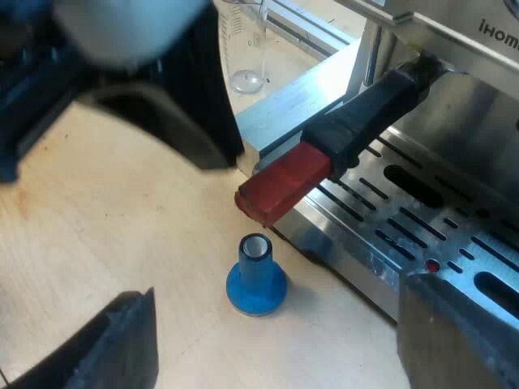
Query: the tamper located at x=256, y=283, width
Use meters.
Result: 0.05 m.
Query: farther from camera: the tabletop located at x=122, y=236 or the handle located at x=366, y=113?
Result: The tabletop.
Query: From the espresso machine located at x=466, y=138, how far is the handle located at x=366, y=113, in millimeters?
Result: 178 mm.
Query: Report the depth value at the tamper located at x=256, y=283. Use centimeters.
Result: 38 cm.
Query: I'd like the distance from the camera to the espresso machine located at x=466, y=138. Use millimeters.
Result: 401 mm.
